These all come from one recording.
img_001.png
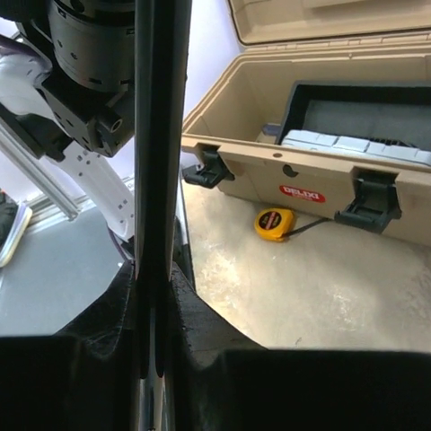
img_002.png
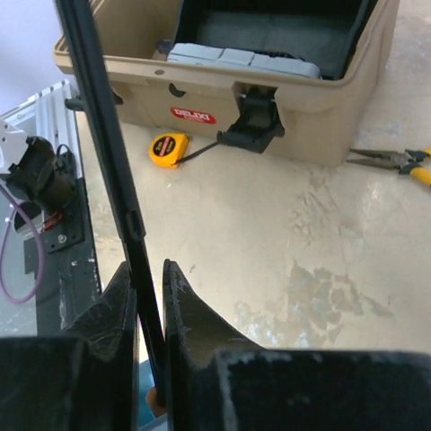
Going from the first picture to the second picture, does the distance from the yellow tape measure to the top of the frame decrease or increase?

decrease

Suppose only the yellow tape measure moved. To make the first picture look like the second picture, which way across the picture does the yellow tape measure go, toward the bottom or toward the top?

toward the top

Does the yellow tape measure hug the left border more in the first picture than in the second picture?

no

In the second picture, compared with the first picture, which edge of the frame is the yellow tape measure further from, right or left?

right

